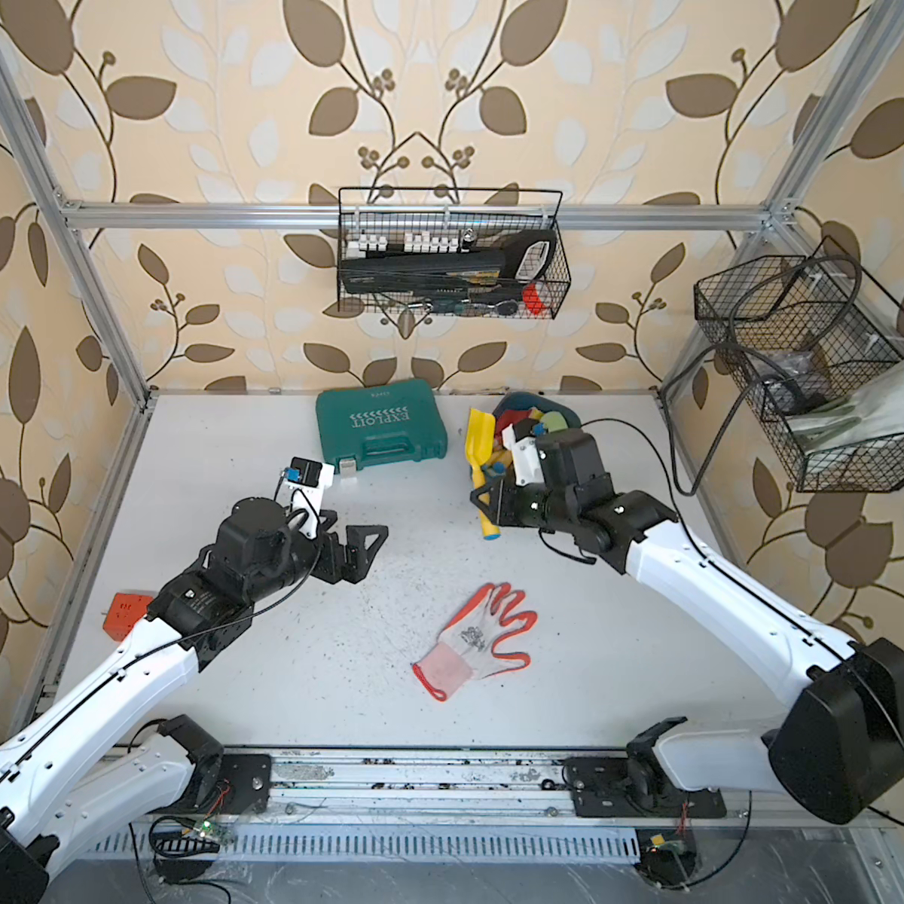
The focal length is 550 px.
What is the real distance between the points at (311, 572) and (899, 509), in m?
0.77
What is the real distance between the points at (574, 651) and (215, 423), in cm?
81.3
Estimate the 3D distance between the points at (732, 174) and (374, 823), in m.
1.11
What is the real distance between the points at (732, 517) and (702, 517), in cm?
9.2
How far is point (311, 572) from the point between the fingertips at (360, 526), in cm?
11.3
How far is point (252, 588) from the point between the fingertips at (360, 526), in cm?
19.7
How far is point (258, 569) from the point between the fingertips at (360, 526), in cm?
19.8
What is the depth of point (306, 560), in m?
0.65
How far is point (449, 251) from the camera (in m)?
0.86
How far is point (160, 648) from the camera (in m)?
0.50
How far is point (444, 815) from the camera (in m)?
0.74
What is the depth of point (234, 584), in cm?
56.7
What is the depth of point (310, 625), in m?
0.90
